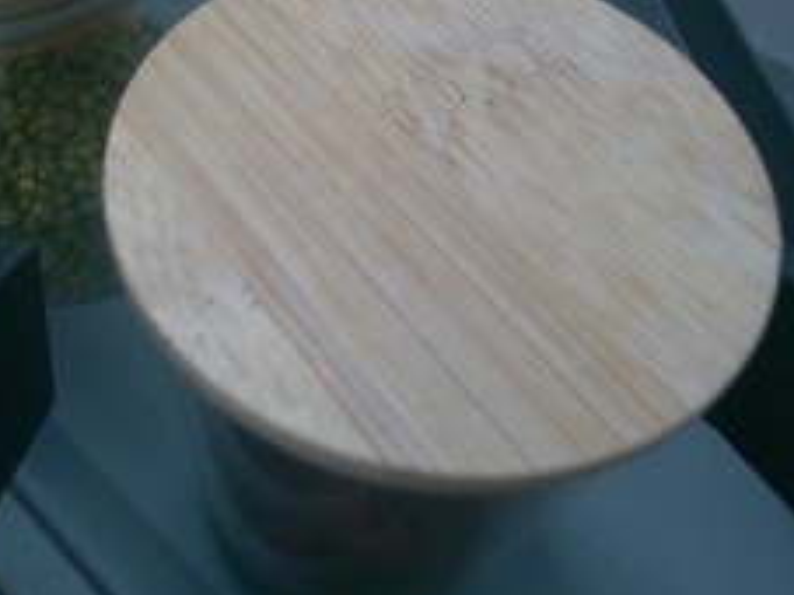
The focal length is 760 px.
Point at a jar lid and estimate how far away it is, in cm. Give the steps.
Location: (442, 222)
Endpoints: (110, 222), (774, 222)
Span in the image = 774 - 110 = 664 px
True span: about 6.5 cm
Distance = focal length * true span / span in the image = 760 * 6.5 / 664 = 7.4 cm
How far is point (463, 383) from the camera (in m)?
0.06
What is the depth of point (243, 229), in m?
0.07
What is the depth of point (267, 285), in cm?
6.8
